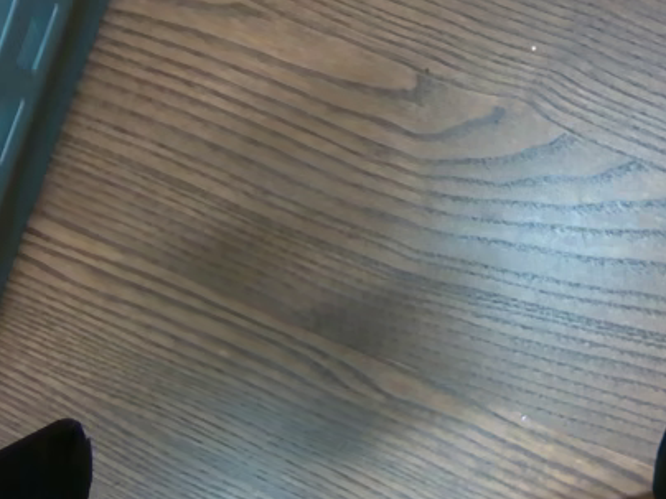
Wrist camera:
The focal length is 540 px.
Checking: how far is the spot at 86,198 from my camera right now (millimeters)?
I'd say 251 millimeters.

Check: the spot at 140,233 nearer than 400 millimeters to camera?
Yes.

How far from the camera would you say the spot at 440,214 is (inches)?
Roughly 9.1 inches.

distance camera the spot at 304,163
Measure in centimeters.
I'd estimate 23.8 centimeters.

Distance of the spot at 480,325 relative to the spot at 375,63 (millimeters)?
Looks like 123 millimeters.

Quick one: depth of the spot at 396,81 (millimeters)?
It's about 231 millimeters away.

